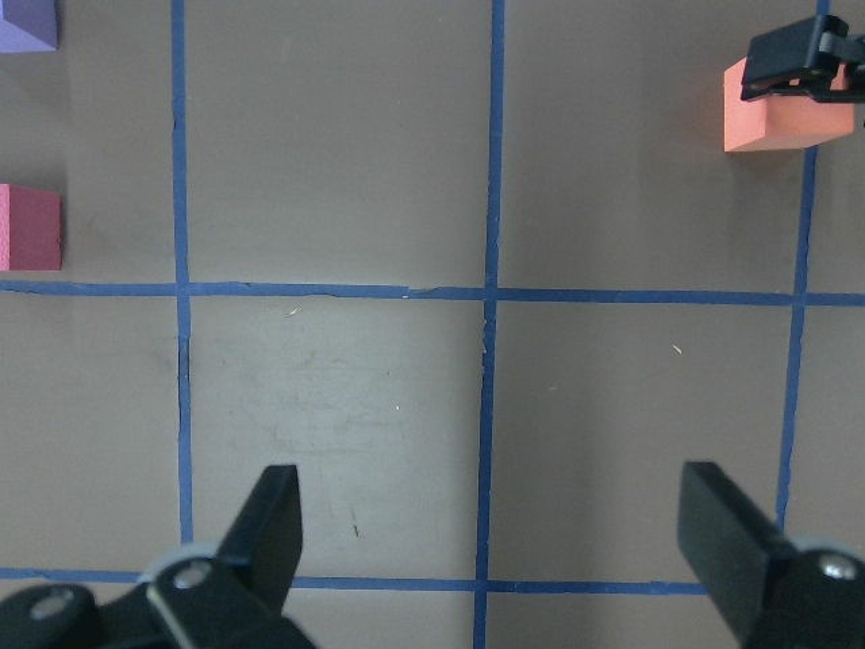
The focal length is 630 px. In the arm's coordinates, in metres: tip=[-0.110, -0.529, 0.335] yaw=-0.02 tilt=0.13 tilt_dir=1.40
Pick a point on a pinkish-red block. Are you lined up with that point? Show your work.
Pinkish-red block: at (29, 210)
Going straight down, the gripper lands at: (461, 337)
Gap right in the image ≈ -0.311 m
Gap up in the image ≈ 0.101 m
Image right, in the arm's axes = (cos(yaw), sin(yaw)) = (cos(-0.02), sin(-0.02)) = (1.000, -0.020)
Image up, in the arm's axes = (-sin(yaw), cos(yaw)) = (0.020, 1.000)
Move = gap right × image right + gap up × image up = -0.311 × (1.000, -0.020) + 0.101 × (0.020, 1.000) = (-0.309, 0.107) m
Target = tip + move = (-0.110, -0.529) + (-0.309, 0.107) = (-0.419, -0.422) m
Length of the move = √((-0.309)² + 0.107²) = 0.327 m
Lined up (within 0.02 m)? 0.327 ≥ 0.02, so no
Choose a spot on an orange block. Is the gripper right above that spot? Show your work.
Orange block: at (767, 122)
Going straight down, the gripper lands at: (461, 337)
Gap right in the image ≈ 0.203 m
Gap up in the image ≈ 0.147 m
Image right, in the arm's axes = (cos(yaw), sin(yaw)) = (cos(-0.02), sin(-0.02)) = (1.000, -0.020)
Image up, in the arm's axes = (-sin(yaw), cos(yaw)) = (0.020, 1.000)
Move = gap right × image right + gap up × image up = 0.203 × (1.000, -0.020) + 0.147 × (0.020, 1.000) = (0.206, 0.143) m
Target = tip + move = (-0.110, -0.529) + (0.206, 0.143) = (0.096, -0.386) m
Length of the move = √(0.206² + 0.143²) = 0.251 m
Lined up (within 0.02 m)? 0.251 ≥ 0.02, so no
